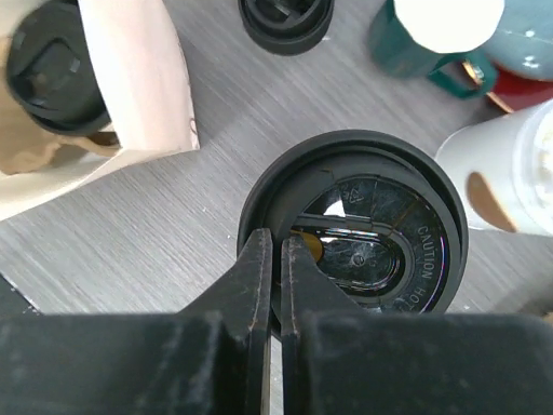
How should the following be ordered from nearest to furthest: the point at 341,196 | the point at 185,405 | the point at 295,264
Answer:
the point at 185,405
the point at 295,264
the point at 341,196

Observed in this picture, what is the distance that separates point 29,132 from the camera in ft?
1.10

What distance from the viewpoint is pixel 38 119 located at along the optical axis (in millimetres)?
269

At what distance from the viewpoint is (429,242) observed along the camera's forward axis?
0.15 meters

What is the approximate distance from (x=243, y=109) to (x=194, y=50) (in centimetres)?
7.4

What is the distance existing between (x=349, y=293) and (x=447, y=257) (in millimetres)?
37

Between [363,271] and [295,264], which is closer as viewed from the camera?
[295,264]

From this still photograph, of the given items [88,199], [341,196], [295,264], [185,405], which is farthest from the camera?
[88,199]

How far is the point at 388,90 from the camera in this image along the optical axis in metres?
0.42

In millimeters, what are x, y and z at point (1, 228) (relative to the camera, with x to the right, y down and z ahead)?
(-256, 19, 396)

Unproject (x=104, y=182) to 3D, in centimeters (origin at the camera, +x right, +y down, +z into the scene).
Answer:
(-16.3, -2.4, 40.1)

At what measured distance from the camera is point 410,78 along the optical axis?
1.377ft

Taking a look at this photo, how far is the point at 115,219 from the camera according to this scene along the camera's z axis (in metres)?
0.40

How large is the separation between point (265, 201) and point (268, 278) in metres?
0.06

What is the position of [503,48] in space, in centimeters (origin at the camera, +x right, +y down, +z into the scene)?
(22.5, -15.8, 40.5)

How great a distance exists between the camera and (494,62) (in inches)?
15.60

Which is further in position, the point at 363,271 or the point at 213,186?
the point at 213,186

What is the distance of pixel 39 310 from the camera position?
15.72 inches

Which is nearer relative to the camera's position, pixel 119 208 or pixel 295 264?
pixel 295 264

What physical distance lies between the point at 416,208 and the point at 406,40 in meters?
0.22

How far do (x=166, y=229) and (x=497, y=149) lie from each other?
0.29 m

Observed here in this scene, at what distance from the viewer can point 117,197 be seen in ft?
1.32

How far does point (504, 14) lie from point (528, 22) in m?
0.03
